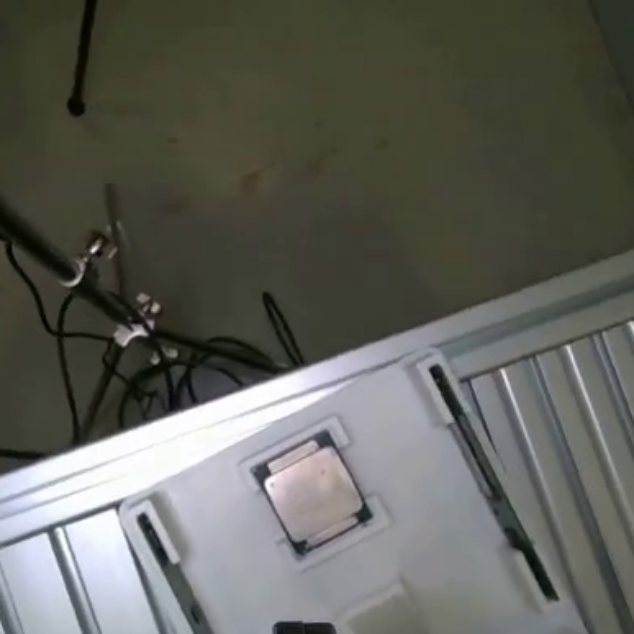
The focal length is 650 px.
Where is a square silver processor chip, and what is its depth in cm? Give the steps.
Position in the image: (315, 498)
Opposite edges: (290, 451), (335, 537)
Apparent size = sqrt((335 - 290)^2 + (537 - 451)^2) = 97 px
Real size ≈ 5.0 cm
Depth = focal length * real size / apparent size = 650 * 5.0 / 97 = 33.5 cm
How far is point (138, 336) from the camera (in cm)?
82.1
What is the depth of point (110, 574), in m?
0.348
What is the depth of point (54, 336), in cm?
120.7
